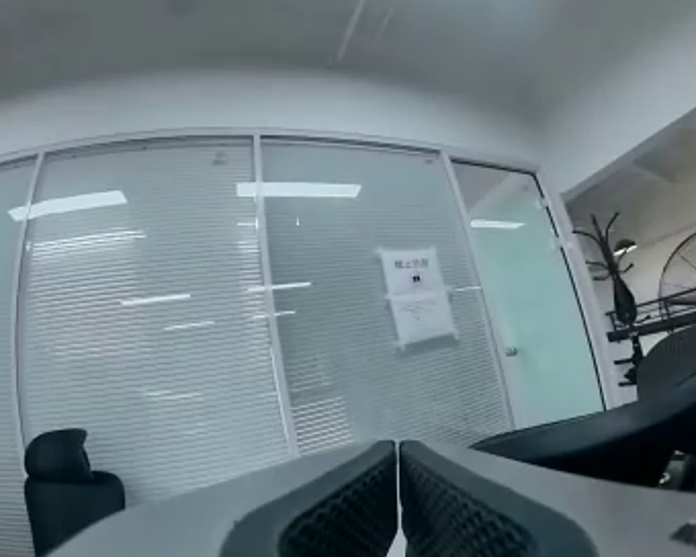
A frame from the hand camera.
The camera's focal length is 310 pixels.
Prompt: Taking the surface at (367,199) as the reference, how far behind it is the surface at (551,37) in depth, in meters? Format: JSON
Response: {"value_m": 0.34}

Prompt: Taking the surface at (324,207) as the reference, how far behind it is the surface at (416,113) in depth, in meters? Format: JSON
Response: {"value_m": 0.32}

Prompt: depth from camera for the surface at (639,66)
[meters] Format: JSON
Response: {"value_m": 1.24}

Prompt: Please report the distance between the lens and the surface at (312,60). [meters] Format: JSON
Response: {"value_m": 1.60}

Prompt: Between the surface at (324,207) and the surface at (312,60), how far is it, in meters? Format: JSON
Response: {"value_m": 0.98}

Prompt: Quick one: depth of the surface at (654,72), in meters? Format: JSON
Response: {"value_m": 1.16}

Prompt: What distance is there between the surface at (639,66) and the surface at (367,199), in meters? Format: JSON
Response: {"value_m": 2.04}

